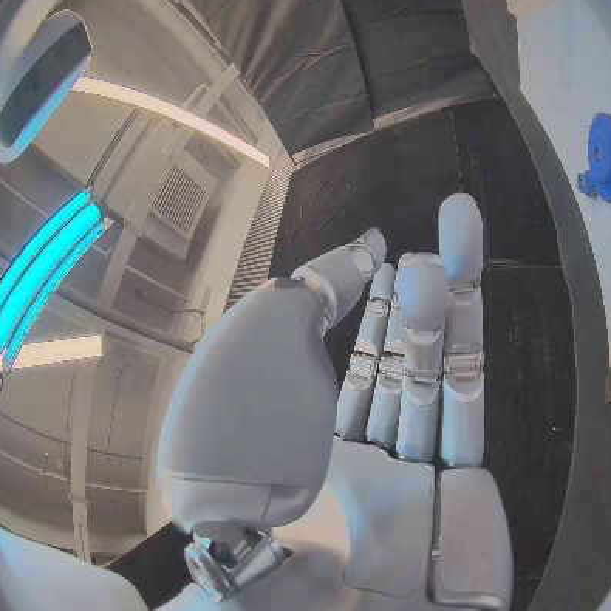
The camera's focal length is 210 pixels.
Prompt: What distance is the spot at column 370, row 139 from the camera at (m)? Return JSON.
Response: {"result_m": 1.001}

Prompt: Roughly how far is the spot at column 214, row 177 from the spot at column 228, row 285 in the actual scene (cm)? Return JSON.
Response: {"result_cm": 128.4}

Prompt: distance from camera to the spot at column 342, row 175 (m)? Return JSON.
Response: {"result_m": 1.043}

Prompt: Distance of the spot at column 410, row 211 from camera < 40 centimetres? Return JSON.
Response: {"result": false}

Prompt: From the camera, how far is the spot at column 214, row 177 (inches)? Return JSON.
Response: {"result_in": 82.5}

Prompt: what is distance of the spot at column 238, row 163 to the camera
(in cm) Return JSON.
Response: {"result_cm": 227.8}

